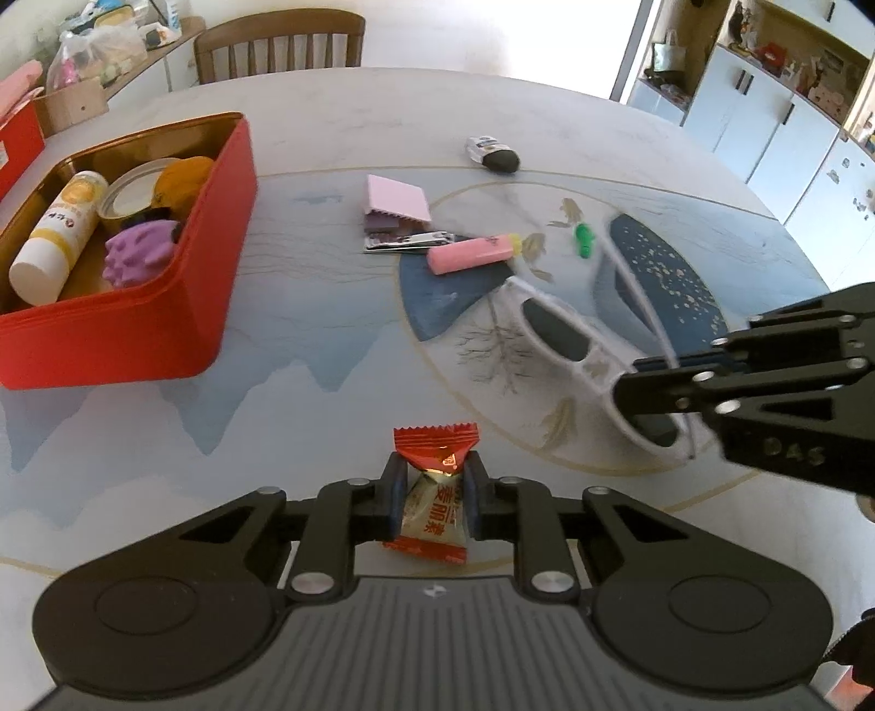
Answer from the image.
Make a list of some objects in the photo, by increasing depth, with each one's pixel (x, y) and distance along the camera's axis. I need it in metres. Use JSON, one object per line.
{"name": "red box", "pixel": [171, 325], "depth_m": 0.151}
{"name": "purple toy", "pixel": [137, 254], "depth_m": 0.157}
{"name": "pink lighter", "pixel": [460, 255], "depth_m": 0.232}
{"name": "silver nail clipper", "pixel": [419, 242], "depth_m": 0.244}
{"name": "green plastic object", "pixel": [584, 237], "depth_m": 0.268}

